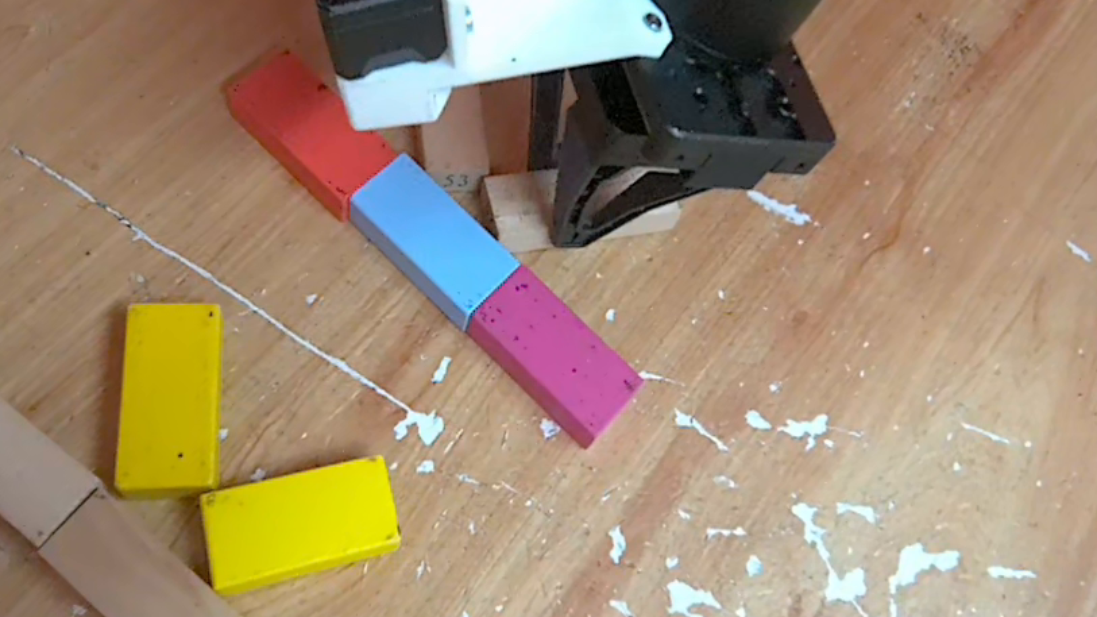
Would nudging the yellow block at (302, 523) rightward in the camera's view give it more room from the magenta block at (537, 338)?
No

Suppose someone rolled the red block at (285, 107) directly at the magenta block at (537, 338). Would it head toward the right or left of the photo?
Right

With the gripper at the image centre, which of its sides is less likely to bump the yellow block at (302, 523), right or left?
Right

